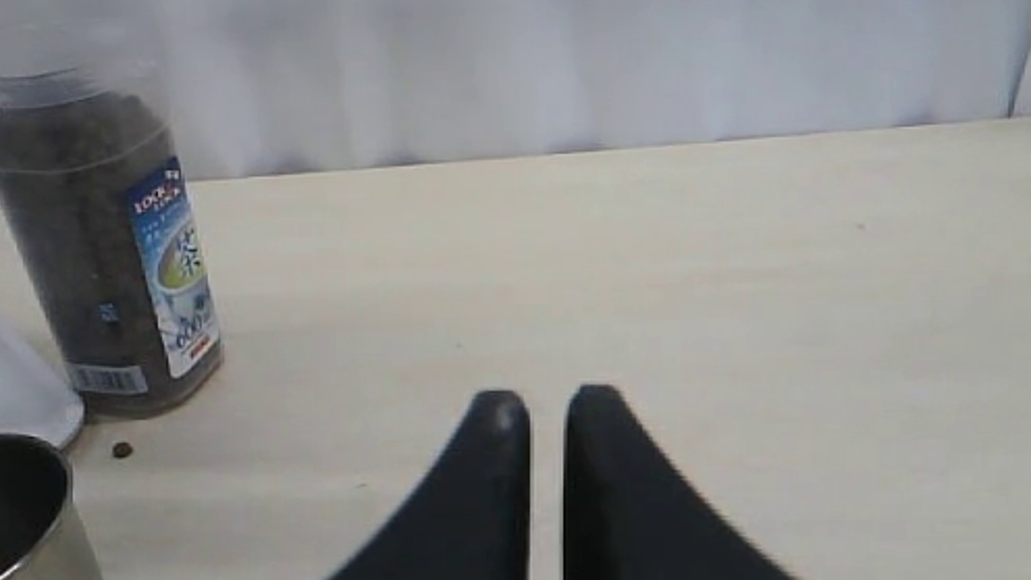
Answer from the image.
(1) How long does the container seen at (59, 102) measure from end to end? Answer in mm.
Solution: Around 179mm, longest side.
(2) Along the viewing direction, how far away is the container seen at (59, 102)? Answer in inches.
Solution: Roughly 15.9in.
